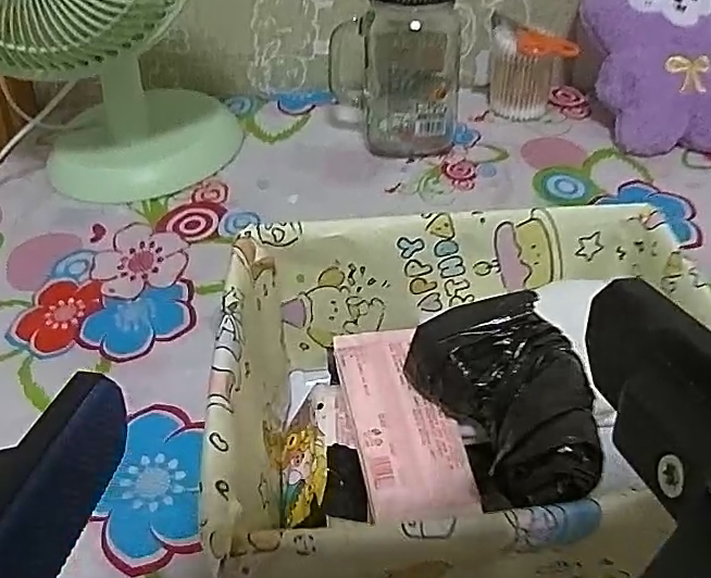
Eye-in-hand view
[INFO] depth to point (162, 61) (centimetres): 60.4
[INFO] depth to point (522, 404) (centimetres): 20.9
[INFO] measured depth of point (399, 228) (centimetres): 28.8
[INFO] point (181, 311) depth (from camera) (centimetres): 39.4
